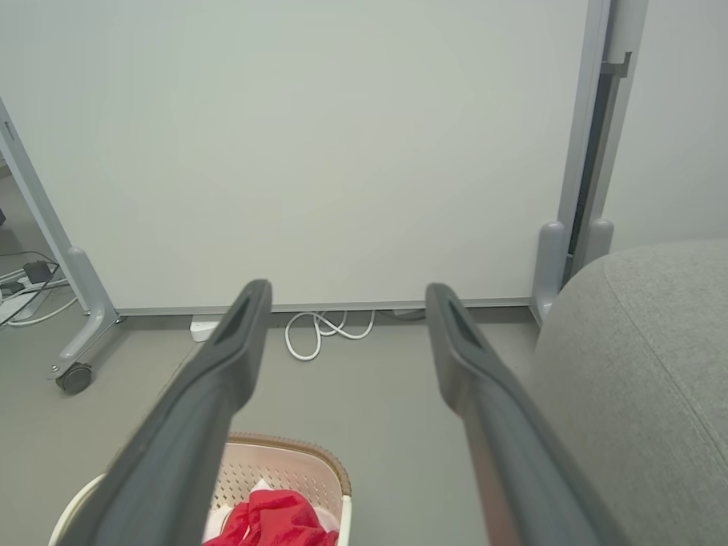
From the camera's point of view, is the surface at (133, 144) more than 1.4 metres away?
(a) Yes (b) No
b
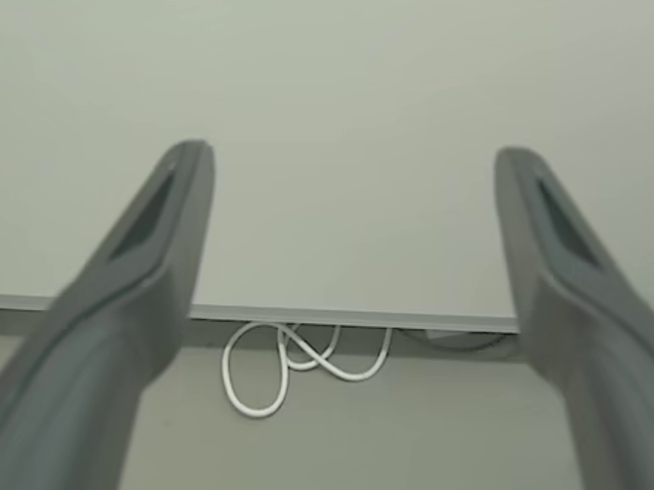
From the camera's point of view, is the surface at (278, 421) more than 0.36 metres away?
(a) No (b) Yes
b
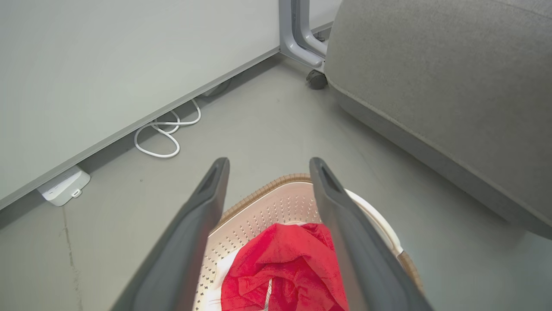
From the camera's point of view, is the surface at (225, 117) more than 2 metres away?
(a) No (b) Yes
a
